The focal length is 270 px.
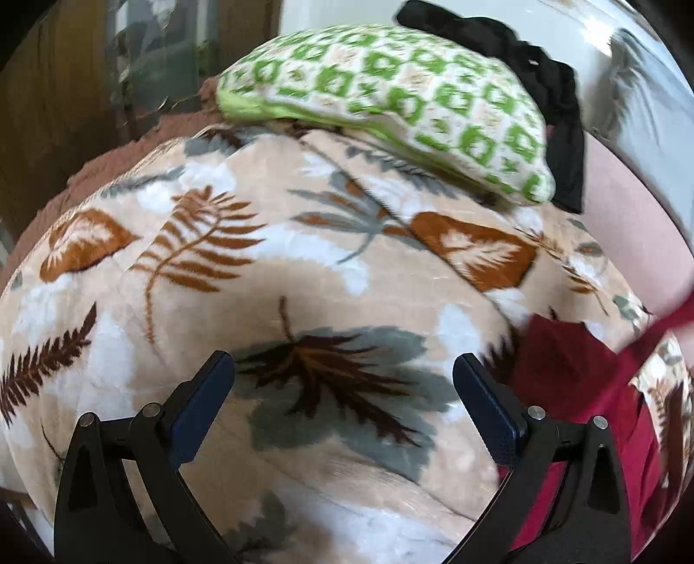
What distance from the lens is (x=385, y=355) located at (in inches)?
7.07

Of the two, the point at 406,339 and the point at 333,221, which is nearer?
the point at 406,339

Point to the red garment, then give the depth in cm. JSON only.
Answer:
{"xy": [564, 378], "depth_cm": 14.6}

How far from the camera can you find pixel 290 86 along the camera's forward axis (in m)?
0.263

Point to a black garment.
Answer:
(550, 104)

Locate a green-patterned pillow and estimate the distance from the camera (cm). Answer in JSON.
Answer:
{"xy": [391, 95], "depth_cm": 24.9}

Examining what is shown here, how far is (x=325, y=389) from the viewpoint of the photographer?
158 mm

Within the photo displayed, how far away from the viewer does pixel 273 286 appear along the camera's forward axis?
19.9cm

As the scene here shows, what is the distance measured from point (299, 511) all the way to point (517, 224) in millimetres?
419

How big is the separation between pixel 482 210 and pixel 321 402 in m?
0.281

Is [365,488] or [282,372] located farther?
[282,372]

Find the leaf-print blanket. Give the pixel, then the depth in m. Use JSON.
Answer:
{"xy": [260, 261], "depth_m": 0.210}

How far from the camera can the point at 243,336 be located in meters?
0.168

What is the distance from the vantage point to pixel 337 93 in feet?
0.867

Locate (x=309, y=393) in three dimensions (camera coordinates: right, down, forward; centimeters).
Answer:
(-2.1, 6.7, 15.5)

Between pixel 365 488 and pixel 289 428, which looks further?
pixel 289 428

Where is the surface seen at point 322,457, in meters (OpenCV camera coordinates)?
(-0.012, 0.099, 0.130)

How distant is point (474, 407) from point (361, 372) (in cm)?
8.9

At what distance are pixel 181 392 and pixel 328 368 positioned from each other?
10.3 cm

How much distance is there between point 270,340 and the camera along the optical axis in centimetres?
17.2

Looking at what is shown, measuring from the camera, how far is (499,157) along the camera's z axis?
247mm
